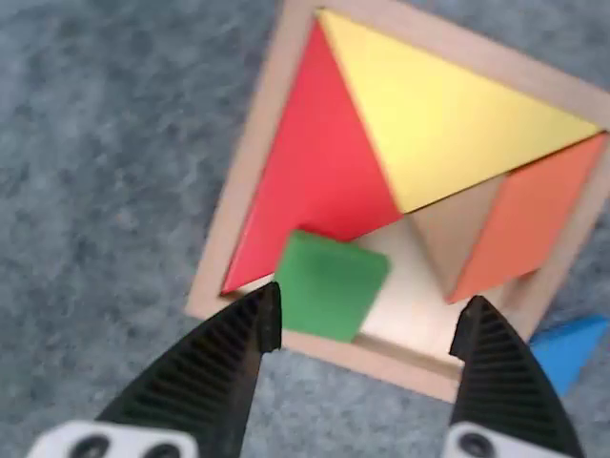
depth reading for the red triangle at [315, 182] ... 0.152 meters.
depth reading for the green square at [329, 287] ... 0.155 meters.
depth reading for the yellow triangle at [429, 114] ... 0.144 meters.
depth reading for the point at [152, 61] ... 0.145 meters.
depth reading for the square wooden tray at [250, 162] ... 0.151 meters.
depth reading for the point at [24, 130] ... 0.152 meters.
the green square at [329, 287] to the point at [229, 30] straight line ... 0.094 meters.
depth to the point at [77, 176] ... 0.156 meters.
